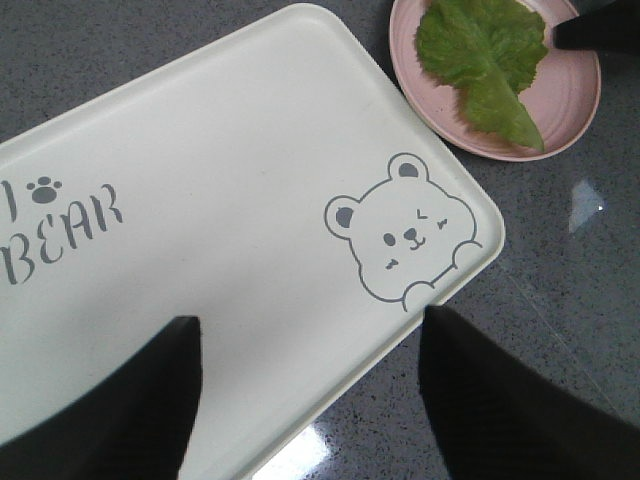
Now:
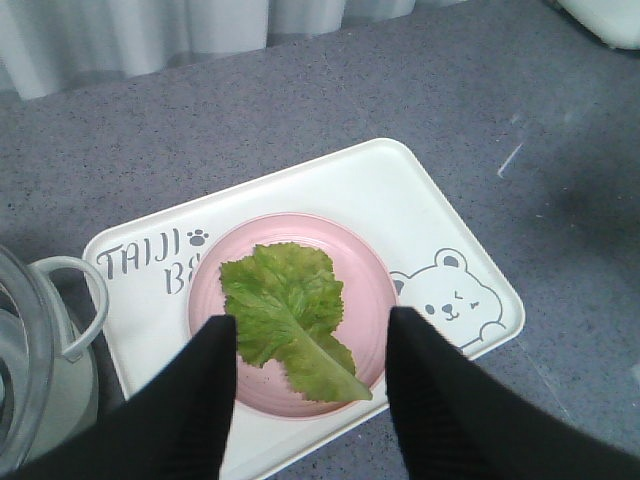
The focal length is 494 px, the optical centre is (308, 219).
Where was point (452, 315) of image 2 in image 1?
[417, 242]
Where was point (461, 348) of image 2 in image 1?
[432, 283]
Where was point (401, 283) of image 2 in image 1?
[349, 210]
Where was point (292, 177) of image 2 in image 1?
[178, 77]
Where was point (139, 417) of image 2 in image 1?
on the gripper
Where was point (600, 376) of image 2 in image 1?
[590, 285]
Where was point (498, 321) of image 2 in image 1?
[472, 239]
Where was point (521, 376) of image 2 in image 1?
[504, 303]
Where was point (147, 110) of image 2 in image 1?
out of view
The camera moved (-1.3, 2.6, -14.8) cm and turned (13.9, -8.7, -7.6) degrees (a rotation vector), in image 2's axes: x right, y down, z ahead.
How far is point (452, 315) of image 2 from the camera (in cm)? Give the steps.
In image 1: (417, 242)
Lens distortion: small
With the camera's turn undone = (417, 242) rotated by (-13.9, 8.7, 7.6) degrees = (494, 391)
Parallax in y = 391 - 315 = 76 px
Pixels from centre = 391 - 219 = 172 px
Depth = (focal length * move down - pixels from centre * move ahead) / parallax = (494 * 2.6 - 172 * (-14.8)) / 76 = (1284.4 - (-2545.6)) / 76 = 3830 / 76 = 50.4 cm
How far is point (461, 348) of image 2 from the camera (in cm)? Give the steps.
In image 1: (432, 283)
Lens distortion: small
With the camera's turn undone = (432, 283) rotated by (-13.9, 8.7, 7.6) degrees = (508, 442)
Parallax in y = 442 - 348 = 94 px
Pixels from centre = 442 - 219 = 223 px
Depth = (focal length * move down - pixels from centre * move ahead) / parallax = (494 * 2.6 - 223 * (-14.8)) / 94 = (1284.4 - (-3300.4)) / 94 = 4584.8 / 94 = 48.8 cm
